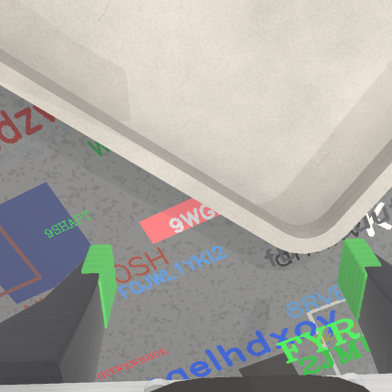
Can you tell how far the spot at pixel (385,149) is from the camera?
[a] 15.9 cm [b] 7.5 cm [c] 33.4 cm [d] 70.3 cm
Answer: a
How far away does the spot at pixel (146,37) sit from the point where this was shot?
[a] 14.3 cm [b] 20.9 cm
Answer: a
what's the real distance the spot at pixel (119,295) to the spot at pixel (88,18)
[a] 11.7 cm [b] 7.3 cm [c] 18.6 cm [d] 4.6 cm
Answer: a
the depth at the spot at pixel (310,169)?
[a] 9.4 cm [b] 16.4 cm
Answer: b
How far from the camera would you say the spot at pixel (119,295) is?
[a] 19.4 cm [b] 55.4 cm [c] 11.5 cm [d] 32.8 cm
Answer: a
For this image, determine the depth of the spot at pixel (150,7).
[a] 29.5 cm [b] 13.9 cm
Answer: b
